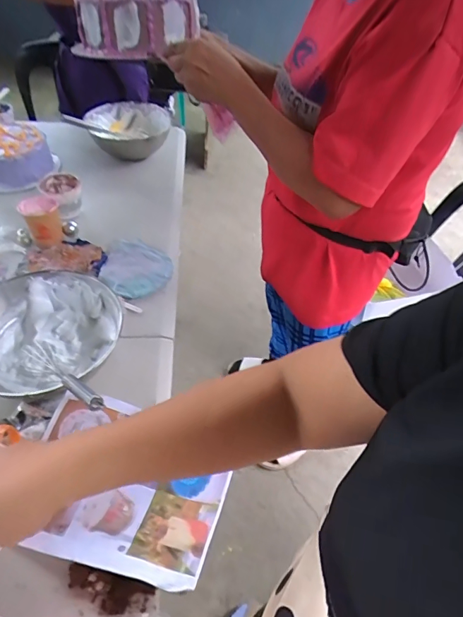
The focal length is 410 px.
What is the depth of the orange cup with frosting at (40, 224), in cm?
89.3
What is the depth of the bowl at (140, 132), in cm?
122.4
